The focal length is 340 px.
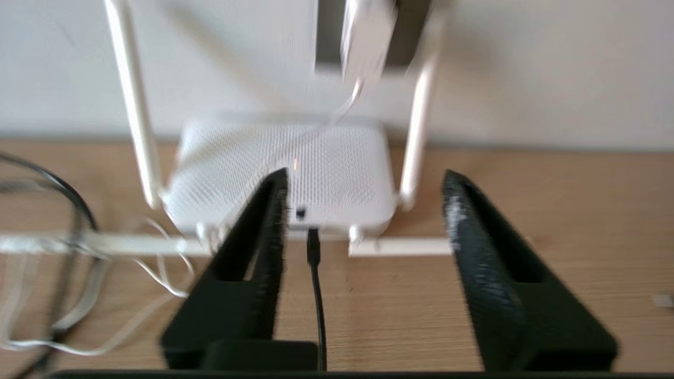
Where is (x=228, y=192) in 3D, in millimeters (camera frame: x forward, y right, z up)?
(307, -97, 1)

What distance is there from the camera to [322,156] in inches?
13.09

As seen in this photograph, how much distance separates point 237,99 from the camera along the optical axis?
0.326m

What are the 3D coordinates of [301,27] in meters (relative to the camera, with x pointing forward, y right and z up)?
(0.276, -0.029, 0.134)

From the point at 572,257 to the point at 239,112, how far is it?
13.81 inches

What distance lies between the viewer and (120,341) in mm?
268

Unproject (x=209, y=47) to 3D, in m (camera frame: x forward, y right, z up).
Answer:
(0.280, -0.105, 0.119)

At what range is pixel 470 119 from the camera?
37.3 cm

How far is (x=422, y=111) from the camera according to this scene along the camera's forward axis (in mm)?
281

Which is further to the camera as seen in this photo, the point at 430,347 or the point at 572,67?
the point at 572,67

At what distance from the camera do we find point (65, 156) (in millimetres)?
361

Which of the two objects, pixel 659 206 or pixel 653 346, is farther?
pixel 659 206

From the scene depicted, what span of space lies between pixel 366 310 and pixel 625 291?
0.236 metres

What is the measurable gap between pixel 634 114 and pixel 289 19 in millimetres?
396

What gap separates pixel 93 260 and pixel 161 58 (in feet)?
0.613

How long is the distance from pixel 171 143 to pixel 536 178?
15.74 inches

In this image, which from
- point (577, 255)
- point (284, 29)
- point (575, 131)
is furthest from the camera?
point (575, 131)

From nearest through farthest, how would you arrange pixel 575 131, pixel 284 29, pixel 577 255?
pixel 284 29 → pixel 577 255 → pixel 575 131

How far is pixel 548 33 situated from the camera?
29.6 cm

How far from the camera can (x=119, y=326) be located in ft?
0.900

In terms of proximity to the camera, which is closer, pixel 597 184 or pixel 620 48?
pixel 620 48

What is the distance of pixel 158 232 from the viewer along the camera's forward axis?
0.321m

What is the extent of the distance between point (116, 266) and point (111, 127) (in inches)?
5.98
